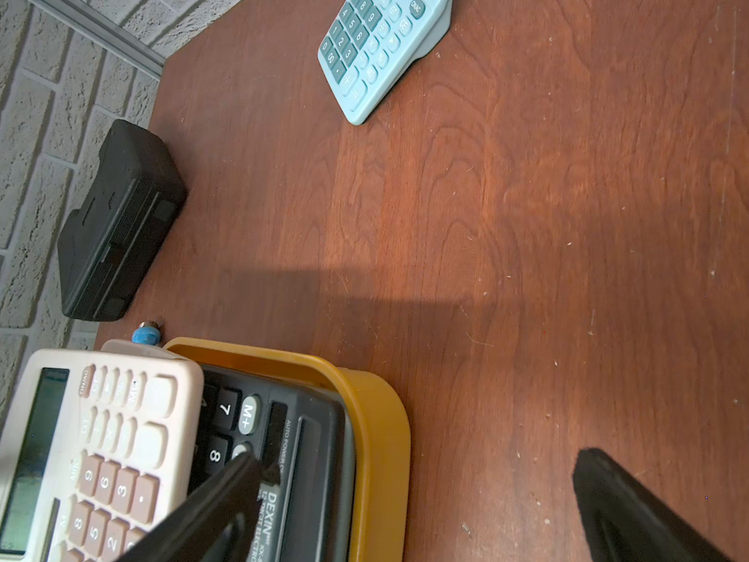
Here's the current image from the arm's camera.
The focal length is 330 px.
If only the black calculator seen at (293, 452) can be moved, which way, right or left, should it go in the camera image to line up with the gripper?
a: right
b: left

a

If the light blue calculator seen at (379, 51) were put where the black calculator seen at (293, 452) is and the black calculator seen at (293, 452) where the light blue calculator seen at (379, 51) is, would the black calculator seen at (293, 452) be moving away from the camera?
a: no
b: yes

b

